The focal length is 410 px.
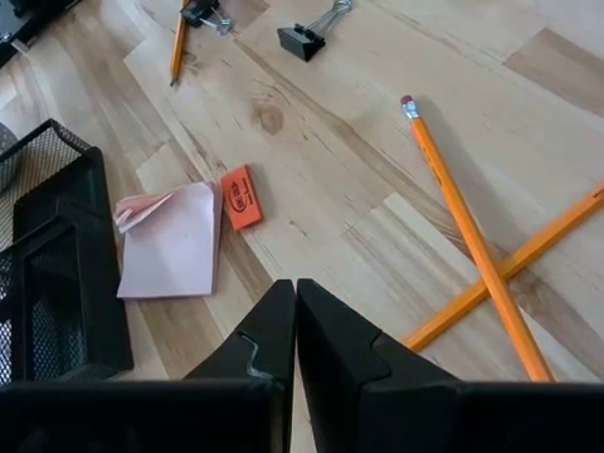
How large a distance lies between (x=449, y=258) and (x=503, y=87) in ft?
0.349

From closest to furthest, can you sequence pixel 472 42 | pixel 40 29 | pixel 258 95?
pixel 472 42, pixel 258 95, pixel 40 29

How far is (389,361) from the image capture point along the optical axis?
65mm

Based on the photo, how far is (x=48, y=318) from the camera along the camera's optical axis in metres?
0.275

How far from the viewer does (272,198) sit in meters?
0.269

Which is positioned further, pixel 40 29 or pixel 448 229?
pixel 40 29

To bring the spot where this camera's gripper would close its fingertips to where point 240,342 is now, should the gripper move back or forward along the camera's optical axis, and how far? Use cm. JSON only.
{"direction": "back", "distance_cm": 4.1}

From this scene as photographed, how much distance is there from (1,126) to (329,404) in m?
0.450

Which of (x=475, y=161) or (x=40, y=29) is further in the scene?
(x=40, y=29)

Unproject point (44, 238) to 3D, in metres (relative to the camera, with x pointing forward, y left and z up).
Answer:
(0.272, 0.182, -0.008)

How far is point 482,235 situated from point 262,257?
123 mm

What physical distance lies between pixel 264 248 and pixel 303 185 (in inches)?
1.88

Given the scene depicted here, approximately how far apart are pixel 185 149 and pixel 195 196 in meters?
0.066

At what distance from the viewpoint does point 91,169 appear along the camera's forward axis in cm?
34.3

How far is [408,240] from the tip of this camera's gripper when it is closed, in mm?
131

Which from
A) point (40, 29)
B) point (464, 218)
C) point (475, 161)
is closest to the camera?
point (464, 218)

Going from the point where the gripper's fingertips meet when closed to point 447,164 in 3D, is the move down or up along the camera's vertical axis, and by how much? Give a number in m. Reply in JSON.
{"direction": "up", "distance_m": 0.055}

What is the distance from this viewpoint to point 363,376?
2.38 inches

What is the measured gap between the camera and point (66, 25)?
484mm

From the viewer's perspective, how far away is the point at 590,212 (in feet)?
0.658

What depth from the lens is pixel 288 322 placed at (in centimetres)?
7.8

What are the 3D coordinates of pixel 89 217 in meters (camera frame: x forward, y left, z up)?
(0.283, 0.154, 0.007)

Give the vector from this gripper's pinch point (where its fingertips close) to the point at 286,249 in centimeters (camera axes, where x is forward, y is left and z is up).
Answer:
(14.1, 1.0, 0.6)

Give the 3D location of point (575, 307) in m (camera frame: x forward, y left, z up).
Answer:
(0.189, -0.119, -0.036)

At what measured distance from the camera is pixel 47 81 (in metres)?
0.449

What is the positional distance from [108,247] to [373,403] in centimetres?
27.9

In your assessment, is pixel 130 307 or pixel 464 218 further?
pixel 130 307
